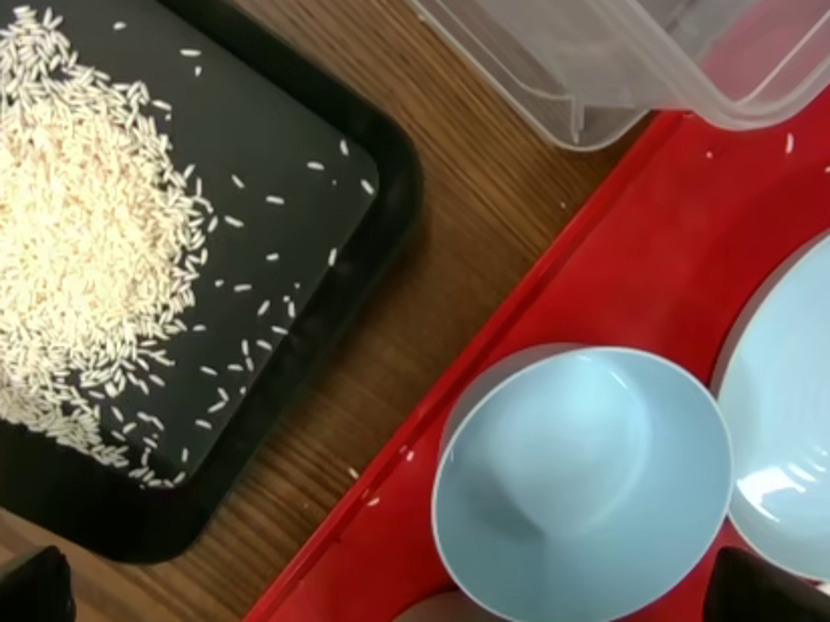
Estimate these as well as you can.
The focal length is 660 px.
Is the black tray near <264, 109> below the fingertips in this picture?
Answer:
No.
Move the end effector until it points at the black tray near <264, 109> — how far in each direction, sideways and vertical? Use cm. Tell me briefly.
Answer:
Just 4.7cm to the left and 4.6cm up.
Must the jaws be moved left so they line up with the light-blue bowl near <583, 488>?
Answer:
No.
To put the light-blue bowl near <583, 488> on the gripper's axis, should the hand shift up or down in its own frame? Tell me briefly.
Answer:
You'd move down.
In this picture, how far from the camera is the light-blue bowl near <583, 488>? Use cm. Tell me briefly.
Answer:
Maybe 29.8cm.
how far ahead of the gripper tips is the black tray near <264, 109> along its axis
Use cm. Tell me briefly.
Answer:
Still 18.2cm.
